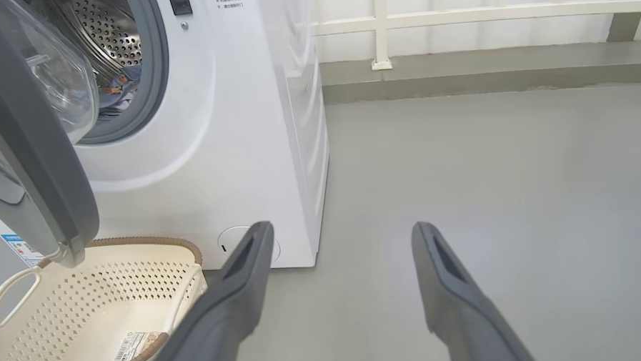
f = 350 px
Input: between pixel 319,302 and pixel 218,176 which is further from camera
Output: Pixel 319,302.
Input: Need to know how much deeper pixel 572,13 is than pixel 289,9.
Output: 55.2 centimeters.
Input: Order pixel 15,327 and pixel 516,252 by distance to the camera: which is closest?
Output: Pixel 15,327.
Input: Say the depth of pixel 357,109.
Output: 116.1 centimeters.
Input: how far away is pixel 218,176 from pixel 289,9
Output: 25.4 centimeters.
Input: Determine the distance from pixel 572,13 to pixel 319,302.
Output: 115.4 centimeters.
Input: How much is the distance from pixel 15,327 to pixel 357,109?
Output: 97.1 centimeters.
